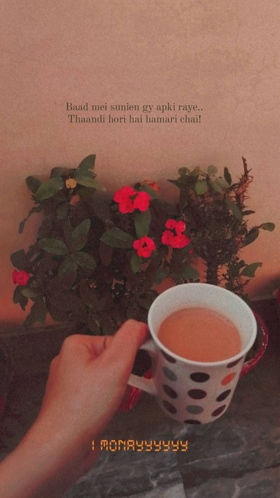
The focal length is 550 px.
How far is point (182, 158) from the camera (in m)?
0.573
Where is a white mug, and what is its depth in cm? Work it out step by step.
Position in the image: (190, 376)
Edges: (181, 422), (210, 284)
Apparent size = √((210 - 181)² + (422 - 284)²) = 141 px
Actual size ≈ 10.8 cm
Depth = focal length · actual size / apparent size = 550 · 10.8 / 141 = 42.1 cm
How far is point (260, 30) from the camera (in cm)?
48.2
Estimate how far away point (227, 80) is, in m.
0.509
